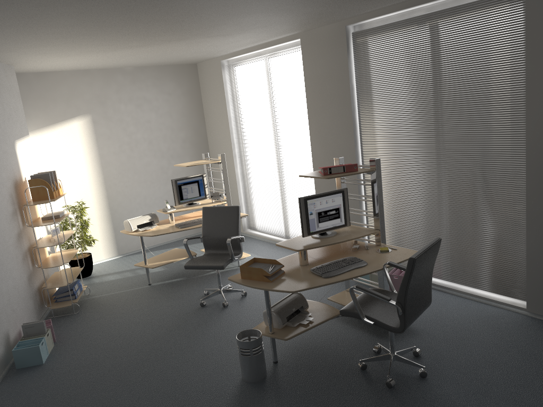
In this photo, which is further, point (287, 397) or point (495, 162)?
point (495, 162)

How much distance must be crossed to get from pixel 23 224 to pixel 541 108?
5412 millimetres

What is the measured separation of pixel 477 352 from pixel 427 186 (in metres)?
1.82

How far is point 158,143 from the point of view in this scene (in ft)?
26.1

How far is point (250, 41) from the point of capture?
20.3ft

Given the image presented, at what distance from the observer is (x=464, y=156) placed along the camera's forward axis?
4596mm

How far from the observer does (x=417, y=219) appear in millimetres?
5205

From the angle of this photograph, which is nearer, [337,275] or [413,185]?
[337,275]

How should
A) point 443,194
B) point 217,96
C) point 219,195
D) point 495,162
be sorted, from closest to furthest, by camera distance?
1. point 495,162
2. point 443,194
3. point 219,195
4. point 217,96

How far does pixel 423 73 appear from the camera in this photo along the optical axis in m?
4.75

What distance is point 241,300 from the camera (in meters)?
5.41

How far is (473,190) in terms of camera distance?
4593 mm

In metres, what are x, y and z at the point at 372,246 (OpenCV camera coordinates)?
(0.97, 0.41, 4.49)

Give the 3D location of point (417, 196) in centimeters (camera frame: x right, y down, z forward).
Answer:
(160, -7, 514)

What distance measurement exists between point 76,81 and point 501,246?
6174mm

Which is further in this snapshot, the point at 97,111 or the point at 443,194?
the point at 97,111

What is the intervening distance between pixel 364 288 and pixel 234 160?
191 inches

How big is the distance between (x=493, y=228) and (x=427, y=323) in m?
1.11

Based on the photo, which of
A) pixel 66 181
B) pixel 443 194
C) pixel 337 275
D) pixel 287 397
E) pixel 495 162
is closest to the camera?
pixel 287 397

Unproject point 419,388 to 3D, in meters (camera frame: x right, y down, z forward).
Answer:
(1.09, 1.36, 3.47)

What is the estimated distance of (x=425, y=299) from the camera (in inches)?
141

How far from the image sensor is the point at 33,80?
265 inches

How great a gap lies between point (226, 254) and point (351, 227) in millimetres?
1660
